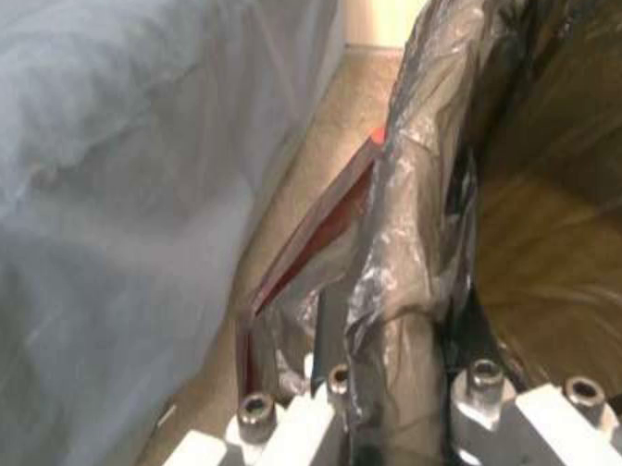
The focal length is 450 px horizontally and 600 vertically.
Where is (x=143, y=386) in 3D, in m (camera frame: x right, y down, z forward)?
(-0.116, 0.081, 0.320)

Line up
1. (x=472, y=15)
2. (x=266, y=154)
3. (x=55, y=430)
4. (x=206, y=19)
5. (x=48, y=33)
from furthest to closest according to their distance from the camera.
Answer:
1. (x=266, y=154)
2. (x=206, y=19)
3. (x=48, y=33)
4. (x=55, y=430)
5. (x=472, y=15)

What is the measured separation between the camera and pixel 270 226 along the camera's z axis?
65.3 centimetres

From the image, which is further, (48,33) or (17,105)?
(48,33)

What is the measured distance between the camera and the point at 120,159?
0.318 meters

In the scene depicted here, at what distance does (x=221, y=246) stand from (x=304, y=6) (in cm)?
29.0

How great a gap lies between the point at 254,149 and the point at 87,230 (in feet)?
0.679

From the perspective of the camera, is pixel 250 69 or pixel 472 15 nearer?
pixel 472 15

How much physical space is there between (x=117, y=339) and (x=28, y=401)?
56 mm

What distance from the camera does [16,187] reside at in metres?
0.264

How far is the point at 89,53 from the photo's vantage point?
0.327m

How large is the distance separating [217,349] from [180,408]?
2.62 inches

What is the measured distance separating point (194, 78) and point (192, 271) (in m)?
0.120

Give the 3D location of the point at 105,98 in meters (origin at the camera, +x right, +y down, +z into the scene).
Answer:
(-0.137, -0.067, 0.318)

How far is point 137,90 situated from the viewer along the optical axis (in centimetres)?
33.7

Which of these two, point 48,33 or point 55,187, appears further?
point 48,33

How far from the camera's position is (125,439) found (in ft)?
1.043

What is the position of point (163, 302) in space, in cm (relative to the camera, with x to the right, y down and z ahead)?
(-10.8, 3.9, 33.9)

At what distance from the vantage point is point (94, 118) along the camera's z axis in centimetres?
30.9

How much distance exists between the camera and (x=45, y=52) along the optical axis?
1.056 feet

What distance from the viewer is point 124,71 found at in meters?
0.332

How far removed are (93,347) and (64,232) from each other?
56mm

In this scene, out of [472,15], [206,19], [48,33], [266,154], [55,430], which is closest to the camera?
[472,15]
